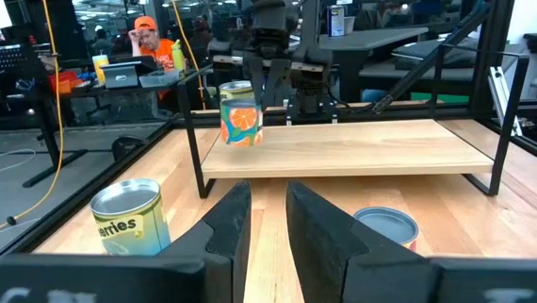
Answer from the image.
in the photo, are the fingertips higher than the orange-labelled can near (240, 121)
No.
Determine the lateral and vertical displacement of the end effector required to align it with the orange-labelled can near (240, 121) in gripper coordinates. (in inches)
0.3 to the left / 2.8 down
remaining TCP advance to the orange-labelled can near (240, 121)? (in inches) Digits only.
13.0
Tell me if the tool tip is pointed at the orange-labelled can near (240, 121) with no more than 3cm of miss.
No.
